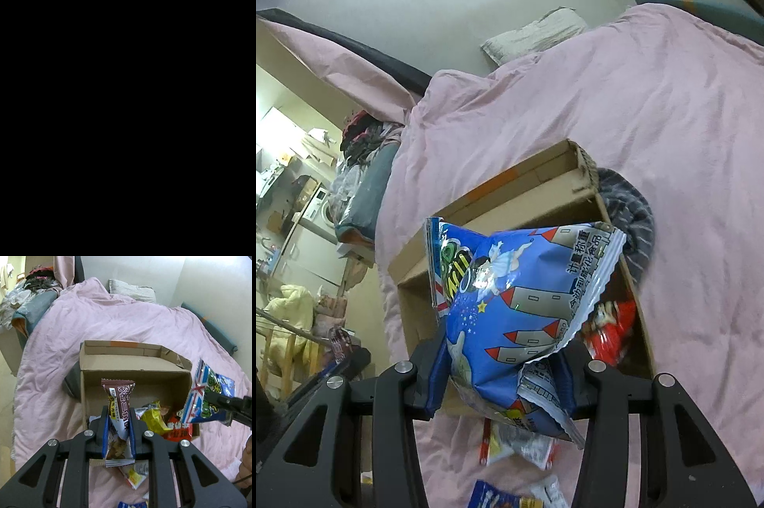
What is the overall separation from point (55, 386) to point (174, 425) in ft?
1.171

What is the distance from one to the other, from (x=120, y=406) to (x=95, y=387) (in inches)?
8.86

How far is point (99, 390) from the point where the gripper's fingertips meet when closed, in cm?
19.3

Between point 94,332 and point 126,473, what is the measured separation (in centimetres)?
54.4

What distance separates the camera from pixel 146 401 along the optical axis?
1.123ft

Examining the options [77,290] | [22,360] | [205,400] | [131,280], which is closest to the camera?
[205,400]

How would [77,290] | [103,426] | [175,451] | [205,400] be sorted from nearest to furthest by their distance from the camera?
[175,451] < [103,426] < [205,400] < [77,290]

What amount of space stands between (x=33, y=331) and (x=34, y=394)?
0.224m

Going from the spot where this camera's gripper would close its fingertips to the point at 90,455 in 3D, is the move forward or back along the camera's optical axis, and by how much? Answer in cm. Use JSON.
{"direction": "back", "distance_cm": 6.9}

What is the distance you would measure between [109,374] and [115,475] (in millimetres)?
242

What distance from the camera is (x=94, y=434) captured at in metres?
0.074

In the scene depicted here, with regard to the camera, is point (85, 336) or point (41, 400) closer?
point (41, 400)

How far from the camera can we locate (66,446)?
6.3 cm

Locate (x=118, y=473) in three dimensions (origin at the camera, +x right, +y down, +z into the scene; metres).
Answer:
(-0.015, 0.222, 0.226)

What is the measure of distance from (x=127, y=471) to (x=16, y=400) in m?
0.358

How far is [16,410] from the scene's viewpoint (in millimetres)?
228

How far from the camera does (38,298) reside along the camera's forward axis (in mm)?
334

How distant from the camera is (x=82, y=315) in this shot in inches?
21.77

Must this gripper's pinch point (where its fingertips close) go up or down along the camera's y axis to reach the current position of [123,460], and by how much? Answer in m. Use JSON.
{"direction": "down", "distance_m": 0.039}

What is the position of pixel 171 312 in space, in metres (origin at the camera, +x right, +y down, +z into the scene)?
(0.463, -0.680, 0.976)

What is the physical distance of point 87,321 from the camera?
0.551 meters

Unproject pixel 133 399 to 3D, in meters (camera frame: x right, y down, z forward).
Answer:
(0.022, 0.050, 0.333)

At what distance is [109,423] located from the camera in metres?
0.100

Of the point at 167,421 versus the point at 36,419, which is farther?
the point at 167,421

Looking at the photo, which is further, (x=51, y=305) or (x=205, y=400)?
(x=51, y=305)

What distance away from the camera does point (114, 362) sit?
0.957ft

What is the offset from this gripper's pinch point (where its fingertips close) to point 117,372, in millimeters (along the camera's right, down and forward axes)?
(-8, -52, 112)
